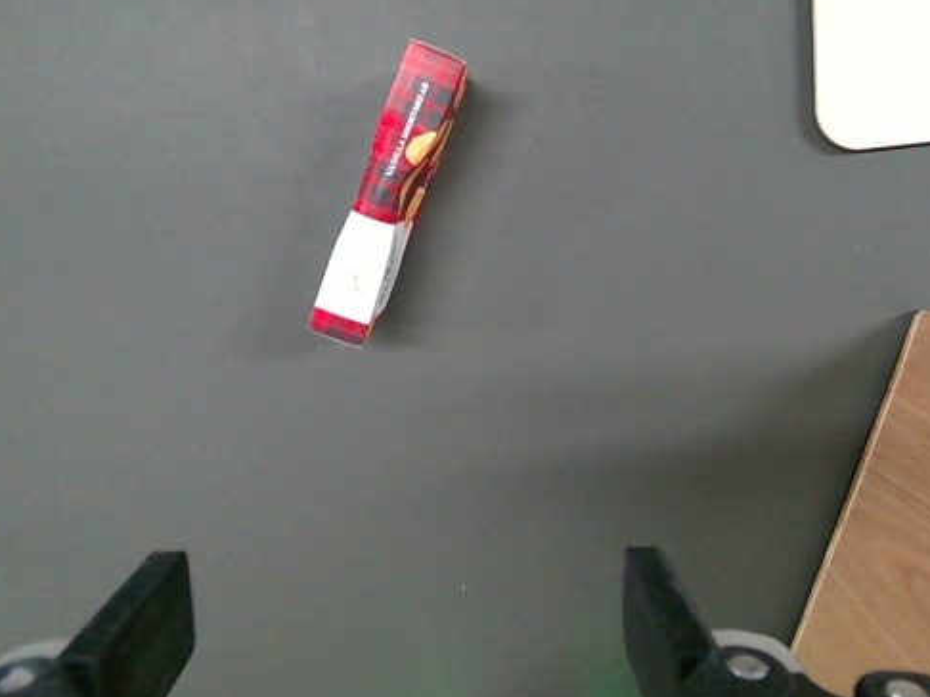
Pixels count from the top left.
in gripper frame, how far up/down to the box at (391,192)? 0.078 metres up
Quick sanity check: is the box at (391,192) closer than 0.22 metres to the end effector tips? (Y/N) N
